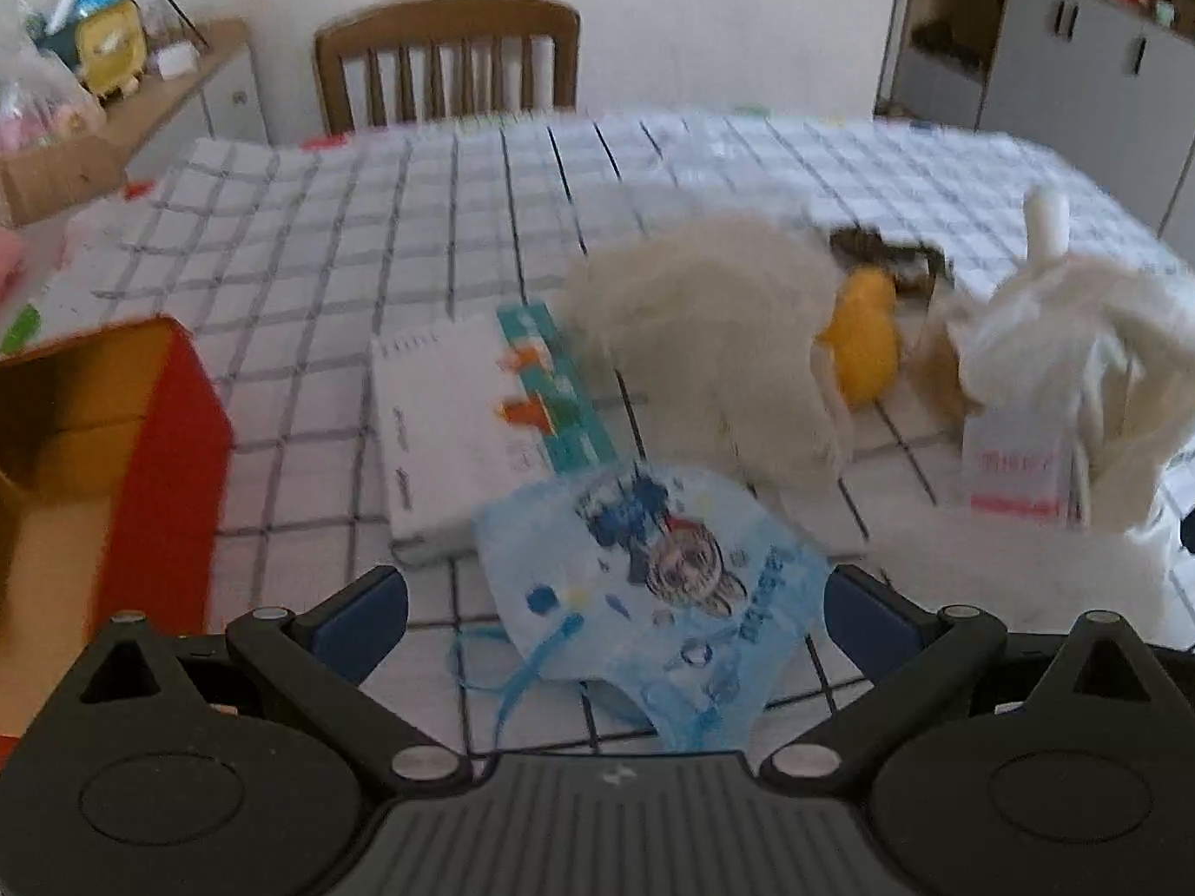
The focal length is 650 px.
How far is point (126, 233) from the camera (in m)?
0.40
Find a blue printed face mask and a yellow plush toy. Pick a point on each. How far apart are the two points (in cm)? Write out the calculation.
Blue printed face mask: at (650, 580), depth ≈ 21.0 cm
Yellow plush toy: at (862, 333), depth ≈ 27.0 cm
Gap in the image plane ≈ 13.2 cm
Depth gap = 27.0 − 21.0 = 6.0 cm
Straight-line distance = √(gap in the image plane² + depth gap²) = √(13.2² + 6.0²) = 14.5 cm
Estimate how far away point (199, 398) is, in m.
0.23
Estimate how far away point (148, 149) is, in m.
0.53
